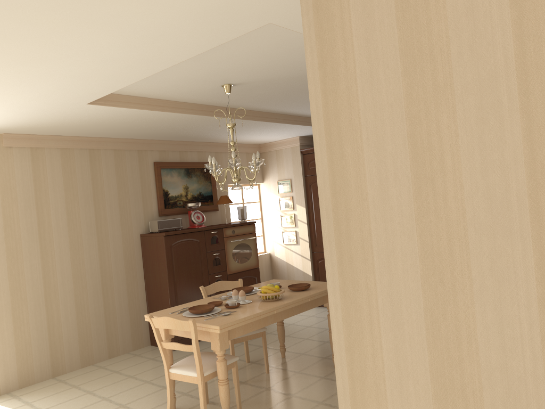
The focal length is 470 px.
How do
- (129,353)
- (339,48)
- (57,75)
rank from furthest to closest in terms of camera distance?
(129,353)
(57,75)
(339,48)

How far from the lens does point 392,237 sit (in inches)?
59.5

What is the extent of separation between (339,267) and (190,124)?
3.76 m

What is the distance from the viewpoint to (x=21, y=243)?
4.70 metres

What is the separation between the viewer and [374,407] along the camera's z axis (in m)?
1.60

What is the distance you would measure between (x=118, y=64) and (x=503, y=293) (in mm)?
2491

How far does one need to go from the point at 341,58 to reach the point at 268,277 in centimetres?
597

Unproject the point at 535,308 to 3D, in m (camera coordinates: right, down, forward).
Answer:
(0.70, 0.27, 1.25)

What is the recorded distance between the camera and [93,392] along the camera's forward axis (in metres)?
4.33

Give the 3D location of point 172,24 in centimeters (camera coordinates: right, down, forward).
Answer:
(-50, -90, 235)

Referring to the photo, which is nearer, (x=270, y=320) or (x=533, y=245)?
(x=533, y=245)

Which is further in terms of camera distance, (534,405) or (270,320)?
(270,320)

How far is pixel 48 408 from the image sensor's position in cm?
405

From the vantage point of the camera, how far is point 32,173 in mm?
4820

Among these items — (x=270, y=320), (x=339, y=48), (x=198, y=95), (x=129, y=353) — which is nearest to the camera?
(x=339, y=48)

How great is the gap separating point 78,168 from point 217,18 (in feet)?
11.3

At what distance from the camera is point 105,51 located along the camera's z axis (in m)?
2.64

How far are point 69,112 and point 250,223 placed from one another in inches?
117

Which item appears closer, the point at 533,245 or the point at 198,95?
the point at 533,245

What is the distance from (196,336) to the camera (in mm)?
3264

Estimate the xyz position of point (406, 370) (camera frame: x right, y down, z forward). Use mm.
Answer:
(429, 531, 1511)

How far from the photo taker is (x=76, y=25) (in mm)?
2251

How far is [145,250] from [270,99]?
2.37m
